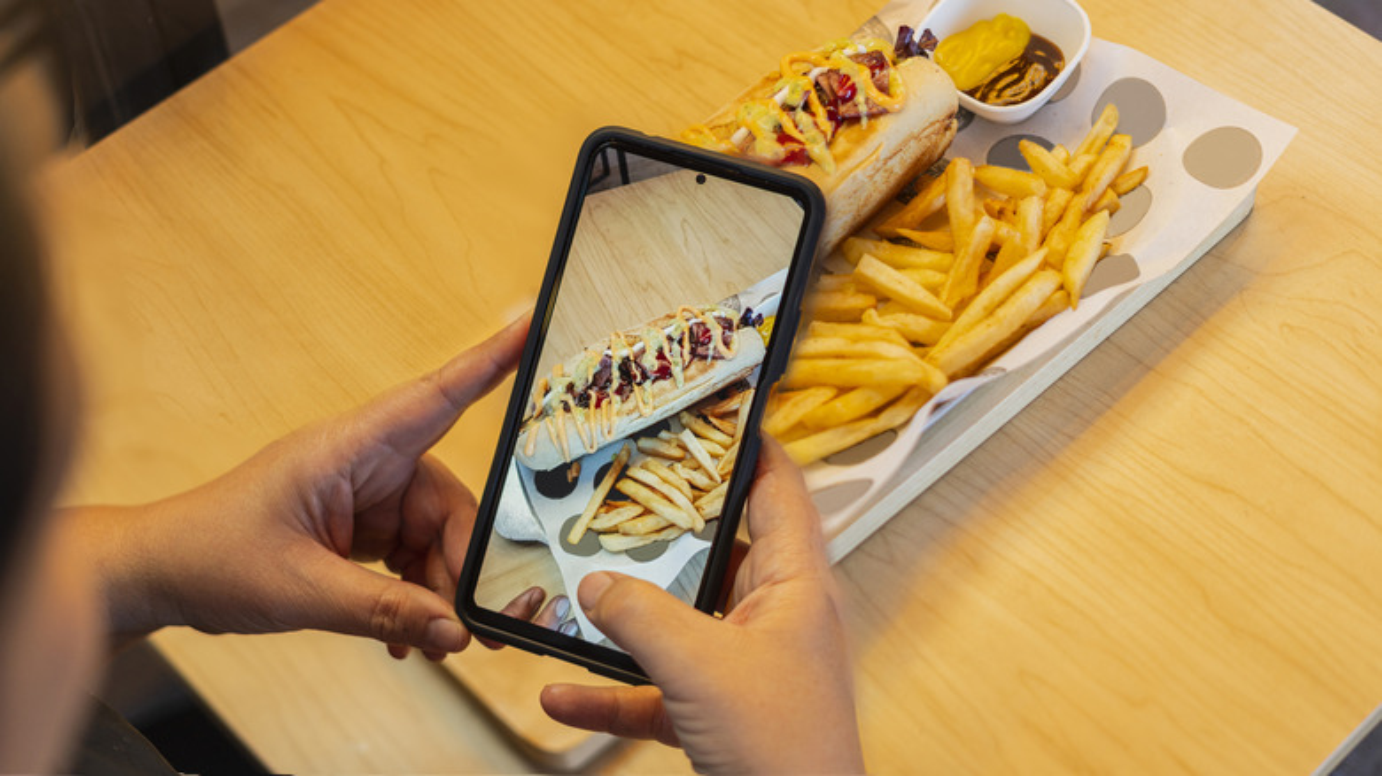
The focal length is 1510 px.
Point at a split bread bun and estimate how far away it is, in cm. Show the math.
Pixel: (853, 140)
Endpoints: (683, 137), (955, 126)
Apparent size = √((955 − 683)² + (137 − 126)²) = 272 px
True size ≈ 11.1 cm
Depth = focal length × true size ÷ apparent size = 1510 × 11.1 ÷ 272 = 61.6 cm
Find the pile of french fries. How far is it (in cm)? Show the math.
Pixel: (948, 286)
Endpoints: (768, 431), (1129, 137)
Apparent size = √((1129 − 768)² + (431 − 137)²) = 466 px
True size ≈ 17.7 cm
Depth = focal length × true size ÷ apparent size = 1510 × 17.7 ÷ 466 = 57.4 cm
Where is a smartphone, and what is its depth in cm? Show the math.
Pixel: (636, 388)
Endpoints: (546, 649), (722, 155)
Apparent size = √((722 − 546)² + (649 − 155)²) = 524 px
True size ≈ 17.3 cm
Depth = focal length × true size ÷ apparent size = 1510 × 17.3 ÷ 524 = 49.9 cm
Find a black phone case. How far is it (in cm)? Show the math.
Pixel: (530, 356)
Endpoints: (541, 654), (722, 155)
Apparent size = √((722 − 541)² + (654 − 155)²) = 531 px
True size ≈ 17.3 cm
Depth = focal length × true size ÷ apparent size = 1510 × 17.3 ÷ 531 = 49.2 cm
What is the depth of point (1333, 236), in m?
0.615
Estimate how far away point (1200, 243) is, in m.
0.596
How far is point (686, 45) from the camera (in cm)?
70.1
